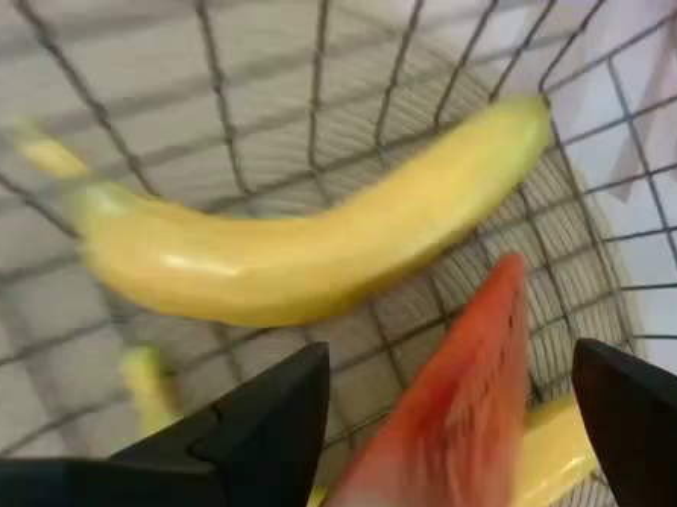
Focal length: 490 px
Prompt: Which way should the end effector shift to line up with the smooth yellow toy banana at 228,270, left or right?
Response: left

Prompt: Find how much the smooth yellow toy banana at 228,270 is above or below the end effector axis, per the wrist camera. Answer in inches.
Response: 0.2 up

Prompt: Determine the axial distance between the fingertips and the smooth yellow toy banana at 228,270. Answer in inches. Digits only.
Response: 1.9

